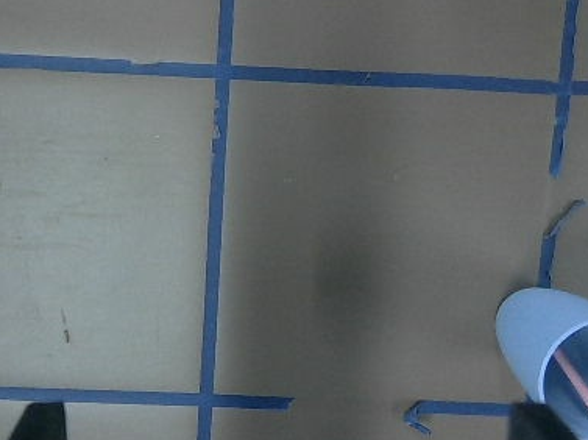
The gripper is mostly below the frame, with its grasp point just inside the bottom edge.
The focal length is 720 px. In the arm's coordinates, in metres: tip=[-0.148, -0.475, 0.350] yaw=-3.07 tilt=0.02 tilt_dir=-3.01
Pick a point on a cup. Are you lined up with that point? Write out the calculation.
Cup: pixel (585, 365)
Where the gripper would land: (233, 188)
Gap right in the image ≈ 0.241 m
Gap up in the image ≈ -0.122 m
Image right, in the arm's axes = (cos(yaw), sin(yaw)) = (cos(-3.07), sin(-3.07)) = (-0.997, -0.072)
Image up, in the arm's axes = (-sin(yaw), cos(yaw)) = (0.072, -0.997)
Move = gap right × image right + gap up × image up = 0.241 × (-0.997, -0.072) + (-0.122) × (0.072, -0.997) = (-0.249, 0.104) m
New position = tip + move = (-0.148, -0.475) + (-0.249, 0.104) = (-0.397, -0.371) m
Distance to move = √((-0.249)² + 0.104²) = 0.270 m
Lined up (within 0.02 m)? 0.270 ≥ 0.02, so no
